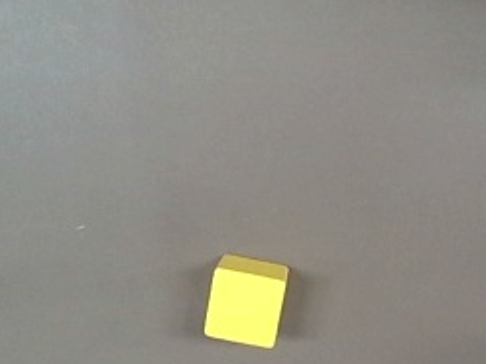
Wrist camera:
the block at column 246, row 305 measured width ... 53 mm
